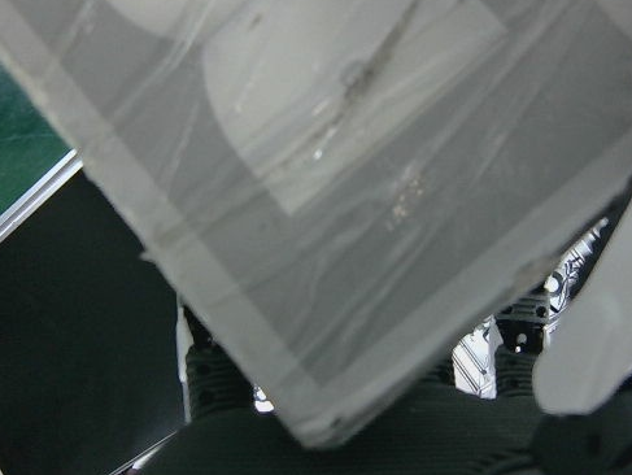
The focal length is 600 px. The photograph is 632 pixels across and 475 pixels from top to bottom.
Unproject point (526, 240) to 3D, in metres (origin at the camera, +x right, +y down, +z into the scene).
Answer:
(0.037, 0.001, 0.104)

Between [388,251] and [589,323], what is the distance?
3.5 cm

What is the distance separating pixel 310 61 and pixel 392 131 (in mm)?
20

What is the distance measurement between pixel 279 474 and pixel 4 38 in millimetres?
98

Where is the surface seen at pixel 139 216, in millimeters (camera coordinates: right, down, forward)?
(-32, -4, 112)

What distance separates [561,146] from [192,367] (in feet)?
0.365

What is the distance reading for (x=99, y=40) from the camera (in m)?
0.113

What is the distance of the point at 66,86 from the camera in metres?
0.115

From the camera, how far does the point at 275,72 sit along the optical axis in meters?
0.109

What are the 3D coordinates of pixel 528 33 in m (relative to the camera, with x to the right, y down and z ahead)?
(0.038, -0.036, 0.104)

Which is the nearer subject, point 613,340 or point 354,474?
point 613,340

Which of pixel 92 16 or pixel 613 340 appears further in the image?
pixel 92 16

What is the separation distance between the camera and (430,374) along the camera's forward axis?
0.161m

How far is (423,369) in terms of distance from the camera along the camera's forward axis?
10.5 cm

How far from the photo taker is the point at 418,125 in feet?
0.343

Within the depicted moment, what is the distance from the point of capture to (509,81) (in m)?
0.104

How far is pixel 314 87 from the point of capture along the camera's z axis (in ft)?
0.349

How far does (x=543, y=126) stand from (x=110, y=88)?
79 mm

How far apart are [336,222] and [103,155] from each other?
0.045 meters

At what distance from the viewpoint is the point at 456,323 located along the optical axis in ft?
0.341
